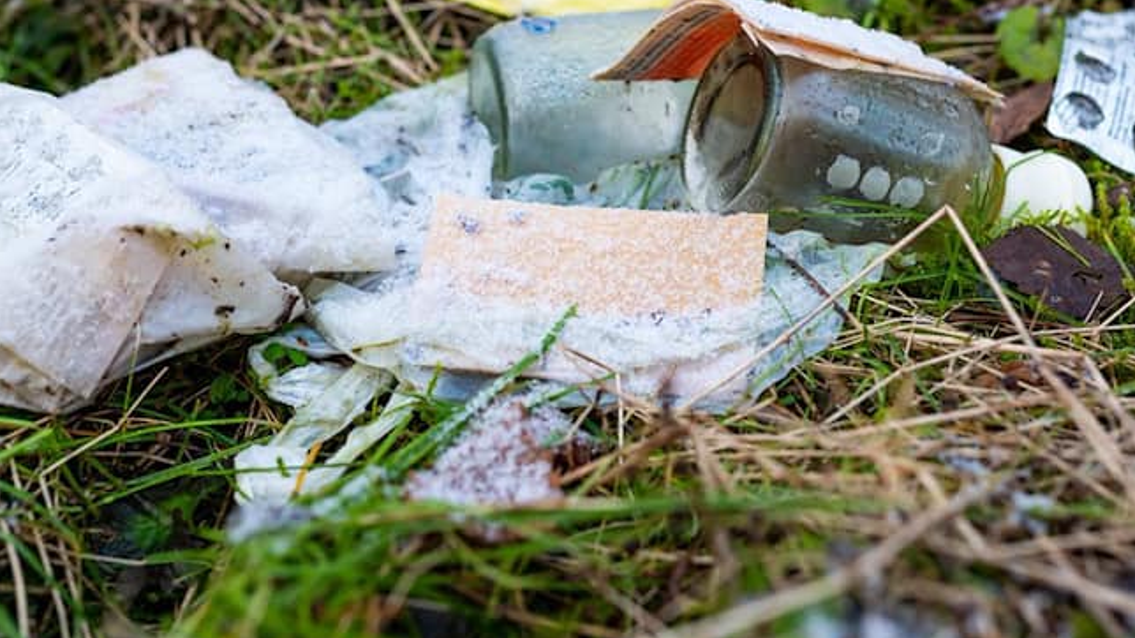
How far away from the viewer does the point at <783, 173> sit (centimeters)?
47.5 centimeters from the camera.
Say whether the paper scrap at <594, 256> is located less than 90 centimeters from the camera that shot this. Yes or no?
yes
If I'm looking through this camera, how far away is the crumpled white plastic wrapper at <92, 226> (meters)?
The depth is 0.434 meters.
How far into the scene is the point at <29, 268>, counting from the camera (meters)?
Close to 0.431 meters.
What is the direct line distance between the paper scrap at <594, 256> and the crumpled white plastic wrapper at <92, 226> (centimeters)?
Close to 14.4 centimeters.
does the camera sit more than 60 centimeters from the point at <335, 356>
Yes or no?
no
